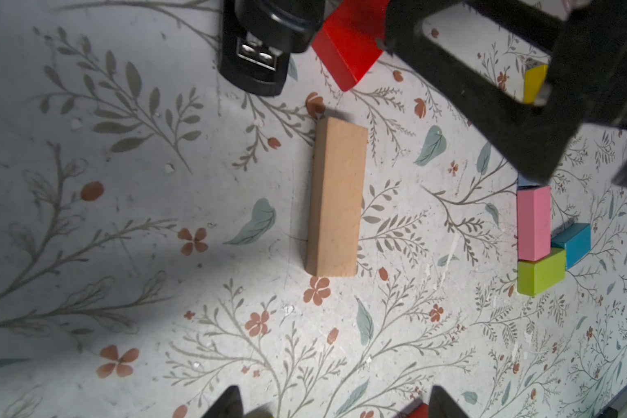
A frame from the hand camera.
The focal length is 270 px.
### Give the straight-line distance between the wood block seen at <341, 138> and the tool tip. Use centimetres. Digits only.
11

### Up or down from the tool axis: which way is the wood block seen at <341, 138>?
up

